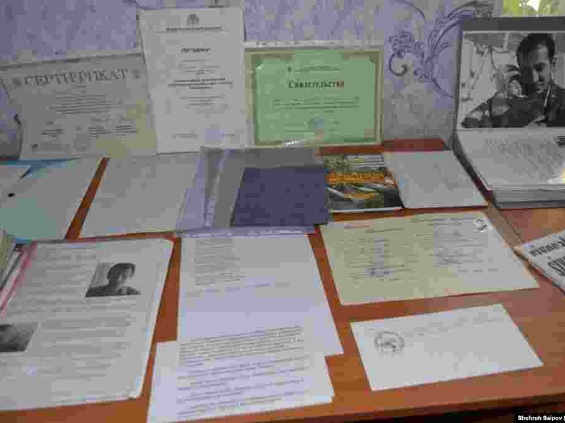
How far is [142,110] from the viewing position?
1130 mm

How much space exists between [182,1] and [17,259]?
0.58 meters

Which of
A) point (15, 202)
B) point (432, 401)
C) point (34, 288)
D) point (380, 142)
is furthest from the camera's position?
point (380, 142)

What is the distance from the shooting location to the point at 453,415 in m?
1.02

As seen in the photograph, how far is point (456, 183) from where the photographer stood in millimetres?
1035

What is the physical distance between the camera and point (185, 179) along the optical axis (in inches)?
41.8

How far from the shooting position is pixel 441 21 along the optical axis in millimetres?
1091

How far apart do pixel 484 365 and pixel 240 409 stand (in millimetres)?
316

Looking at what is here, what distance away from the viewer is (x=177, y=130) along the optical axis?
1.14 metres

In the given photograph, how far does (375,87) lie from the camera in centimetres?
112

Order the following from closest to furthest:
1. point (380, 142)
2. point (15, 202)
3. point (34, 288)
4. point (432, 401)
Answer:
point (432, 401), point (34, 288), point (15, 202), point (380, 142)

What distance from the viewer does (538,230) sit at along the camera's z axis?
91 centimetres

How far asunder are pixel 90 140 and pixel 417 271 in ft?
2.47

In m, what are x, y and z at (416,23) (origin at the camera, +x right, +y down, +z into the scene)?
(0.28, -0.39, 1.09)

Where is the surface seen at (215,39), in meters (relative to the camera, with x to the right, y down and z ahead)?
(-0.14, -0.35, 1.08)

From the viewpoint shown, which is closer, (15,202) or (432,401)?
(432,401)

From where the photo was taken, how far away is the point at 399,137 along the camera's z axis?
1236 millimetres

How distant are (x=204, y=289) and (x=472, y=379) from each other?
40 centimetres

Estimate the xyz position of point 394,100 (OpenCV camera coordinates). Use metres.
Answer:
(0.25, -0.25, 1.18)

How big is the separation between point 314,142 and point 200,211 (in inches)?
13.5

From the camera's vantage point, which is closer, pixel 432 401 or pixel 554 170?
pixel 432 401

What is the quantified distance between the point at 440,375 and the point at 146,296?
1.41 feet

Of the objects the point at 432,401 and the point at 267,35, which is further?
the point at 267,35
